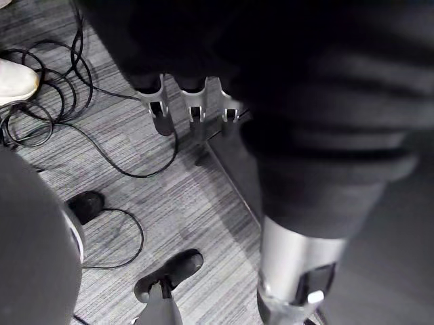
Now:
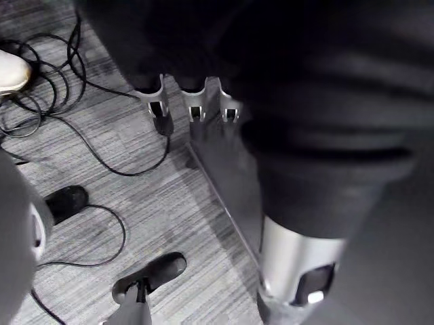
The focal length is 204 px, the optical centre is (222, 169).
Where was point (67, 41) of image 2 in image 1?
[70, 47]
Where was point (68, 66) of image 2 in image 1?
[73, 72]
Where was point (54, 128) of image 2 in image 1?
[65, 135]
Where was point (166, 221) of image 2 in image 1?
[180, 219]
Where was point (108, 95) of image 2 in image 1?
[115, 100]
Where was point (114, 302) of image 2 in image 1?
[138, 302]
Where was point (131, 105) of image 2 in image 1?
[138, 108]
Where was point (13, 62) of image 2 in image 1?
[21, 71]
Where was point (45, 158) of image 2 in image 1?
[59, 165]
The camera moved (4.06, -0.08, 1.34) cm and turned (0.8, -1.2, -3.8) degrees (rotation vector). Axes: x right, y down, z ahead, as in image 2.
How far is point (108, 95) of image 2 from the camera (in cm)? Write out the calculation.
In image 1: (115, 100)
Lens distortion: small
Without the rotation = (115, 100) rotated by (-0.8, 1.2, 3.8) degrees = (126, 97)
Disparity in x = 126 − 108 = 18 px
Pixels from centre = 126 − 222 = -96 px
Depth = (focal length × move right − pixels from centre × move ahead) ÷ disparity = (204 × 4.06 − (-96) × 1.34) ÷ 18 = (828.24 − (-128.64)) ÷ 18 = 956.88 ÷ 18 = 53.2 cm
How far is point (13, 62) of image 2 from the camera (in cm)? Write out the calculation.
In image 1: (21, 71)
Lens distortion: too large to triangulate
Depth ≈ 44.5 cm
